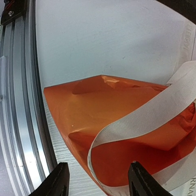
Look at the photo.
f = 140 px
### How far would my fingertips travel in a straight line to get to the cream-white woven ribbon located at (154,118)?
about 5.7 cm

